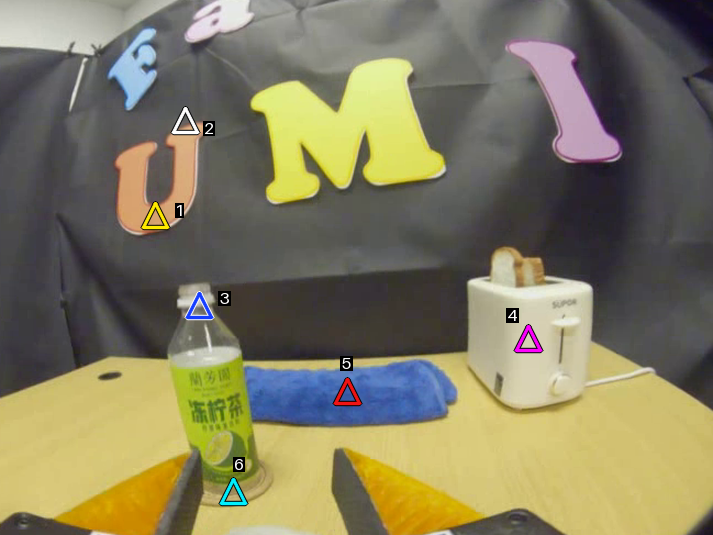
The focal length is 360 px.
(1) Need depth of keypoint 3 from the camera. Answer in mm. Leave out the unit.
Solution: 257
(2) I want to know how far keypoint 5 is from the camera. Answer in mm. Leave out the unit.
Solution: 478
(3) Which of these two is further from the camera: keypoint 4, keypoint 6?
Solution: keypoint 4
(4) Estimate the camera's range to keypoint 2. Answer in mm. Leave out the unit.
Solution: 734
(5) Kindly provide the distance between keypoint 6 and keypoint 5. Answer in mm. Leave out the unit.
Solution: 254
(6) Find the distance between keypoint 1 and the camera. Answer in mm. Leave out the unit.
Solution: 738
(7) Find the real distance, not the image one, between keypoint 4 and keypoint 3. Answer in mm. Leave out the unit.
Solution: 351
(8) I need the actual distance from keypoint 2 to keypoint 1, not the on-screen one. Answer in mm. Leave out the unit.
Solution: 290
